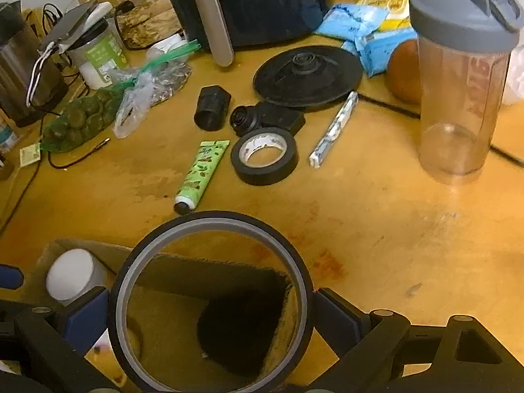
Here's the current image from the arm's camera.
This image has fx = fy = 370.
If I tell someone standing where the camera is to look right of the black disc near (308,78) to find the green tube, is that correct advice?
no

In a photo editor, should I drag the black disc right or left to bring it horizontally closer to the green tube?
left

